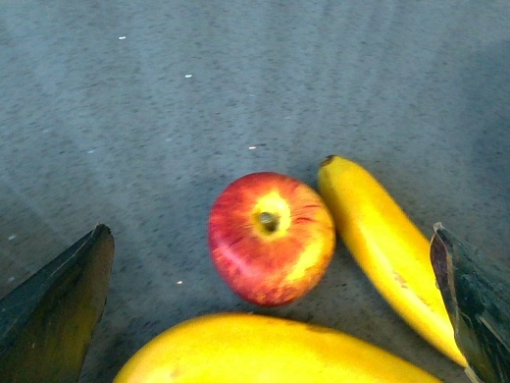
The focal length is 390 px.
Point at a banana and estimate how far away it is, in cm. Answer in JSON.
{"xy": [384, 242], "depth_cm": 22.0}
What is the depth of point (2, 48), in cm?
35.2
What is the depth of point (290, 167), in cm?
28.8
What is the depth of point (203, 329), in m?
0.19
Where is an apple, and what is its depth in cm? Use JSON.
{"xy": [271, 234], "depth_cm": 20.1}
